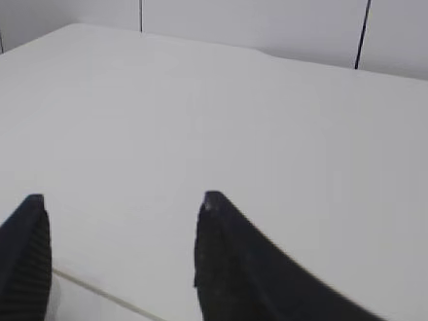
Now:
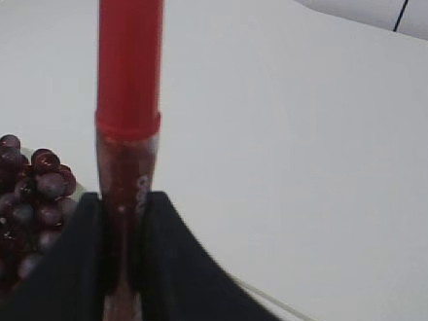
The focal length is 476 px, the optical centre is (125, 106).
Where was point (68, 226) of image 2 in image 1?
on the gripper
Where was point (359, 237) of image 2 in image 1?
[334, 281]
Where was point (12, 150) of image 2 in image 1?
out of view
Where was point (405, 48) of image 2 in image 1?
[364, 84]
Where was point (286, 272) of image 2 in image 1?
out of view
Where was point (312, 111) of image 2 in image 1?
[276, 153]
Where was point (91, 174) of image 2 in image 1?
hidden
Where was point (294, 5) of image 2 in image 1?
[252, 53]
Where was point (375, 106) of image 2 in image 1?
[340, 142]
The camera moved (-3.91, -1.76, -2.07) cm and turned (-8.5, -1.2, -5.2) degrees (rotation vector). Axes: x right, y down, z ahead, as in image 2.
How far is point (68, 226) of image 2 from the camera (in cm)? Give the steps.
Same point in image 1: it moves with the camera, so can't triangulate
Estimated depth ≈ 9.8 cm
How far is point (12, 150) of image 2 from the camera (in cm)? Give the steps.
Same point in image 1: out of view, so can't triangulate
Estimated depth ≈ 36.7 cm
